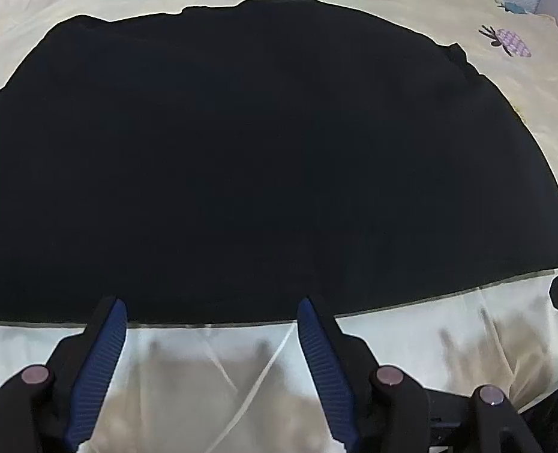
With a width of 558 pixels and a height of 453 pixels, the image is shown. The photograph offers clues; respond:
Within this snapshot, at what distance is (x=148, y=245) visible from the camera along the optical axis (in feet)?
0.661

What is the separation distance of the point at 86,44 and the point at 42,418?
306 millimetres

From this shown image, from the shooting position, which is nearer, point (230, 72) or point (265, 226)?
point (265, 226)

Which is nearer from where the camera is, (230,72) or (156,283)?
(156,283)

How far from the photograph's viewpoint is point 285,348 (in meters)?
0.231

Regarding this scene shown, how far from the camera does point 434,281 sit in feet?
0.794

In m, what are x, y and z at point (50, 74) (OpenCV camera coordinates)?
(-0.180, -0.123, 0.237)

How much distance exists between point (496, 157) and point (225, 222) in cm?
24.8

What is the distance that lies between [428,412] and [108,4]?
63.9 centimetres

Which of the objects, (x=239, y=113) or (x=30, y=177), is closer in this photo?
(x=30, y=177)

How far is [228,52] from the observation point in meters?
0.282

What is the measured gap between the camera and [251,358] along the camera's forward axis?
8.78 inches

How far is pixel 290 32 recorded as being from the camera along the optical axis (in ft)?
1.003

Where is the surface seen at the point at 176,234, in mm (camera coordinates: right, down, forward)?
(-59, 5, 208)

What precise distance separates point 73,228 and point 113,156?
0.054 metres

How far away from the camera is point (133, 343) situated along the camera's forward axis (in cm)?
21.2

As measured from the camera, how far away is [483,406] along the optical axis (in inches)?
2.85

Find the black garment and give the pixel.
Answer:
[263, 177]
